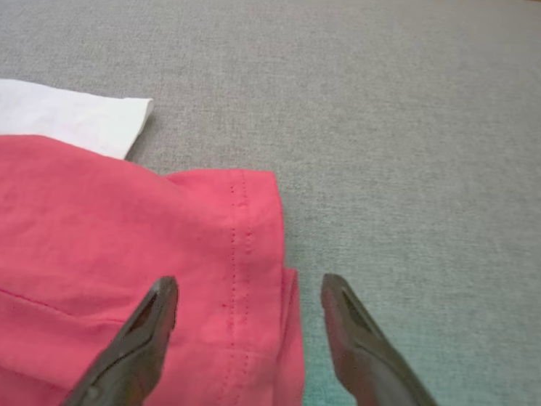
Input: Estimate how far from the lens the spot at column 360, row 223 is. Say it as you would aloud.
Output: Seventeen centimetres
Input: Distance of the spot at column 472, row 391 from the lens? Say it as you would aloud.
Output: Thirteen centimetres
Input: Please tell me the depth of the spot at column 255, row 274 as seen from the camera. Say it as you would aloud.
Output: Twelve centimetres
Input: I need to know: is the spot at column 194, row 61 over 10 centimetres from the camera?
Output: Yes
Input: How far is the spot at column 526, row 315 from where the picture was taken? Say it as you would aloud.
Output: Fifteen centimetres
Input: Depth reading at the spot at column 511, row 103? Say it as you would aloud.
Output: Twenty-three centimetres
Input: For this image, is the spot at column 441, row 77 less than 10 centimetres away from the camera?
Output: No
